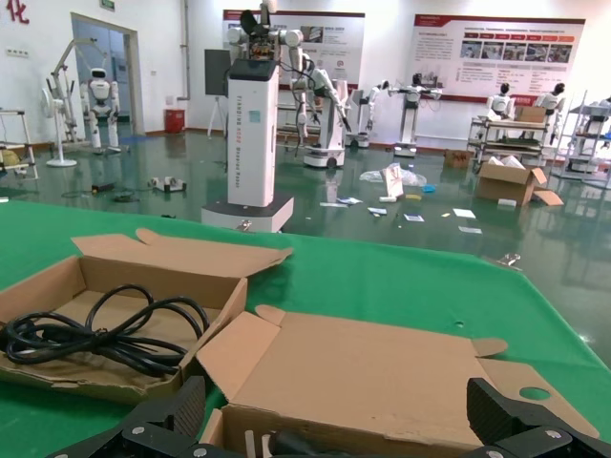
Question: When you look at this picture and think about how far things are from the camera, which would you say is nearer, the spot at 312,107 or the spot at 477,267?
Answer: spot at 477,267

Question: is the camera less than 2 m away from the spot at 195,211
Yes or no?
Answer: no

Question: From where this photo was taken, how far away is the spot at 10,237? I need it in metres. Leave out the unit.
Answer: 0.69

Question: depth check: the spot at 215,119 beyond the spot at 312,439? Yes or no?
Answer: yes

